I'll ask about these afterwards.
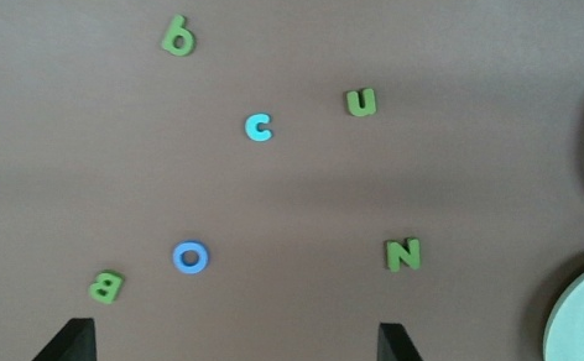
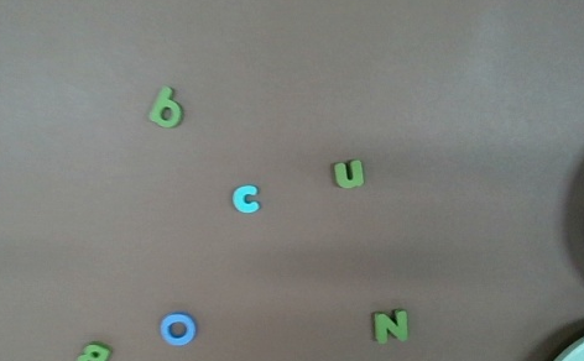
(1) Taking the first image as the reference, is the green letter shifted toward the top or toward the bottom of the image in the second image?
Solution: toward the bottom
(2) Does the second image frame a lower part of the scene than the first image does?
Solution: no
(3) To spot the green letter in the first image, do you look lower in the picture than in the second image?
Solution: no
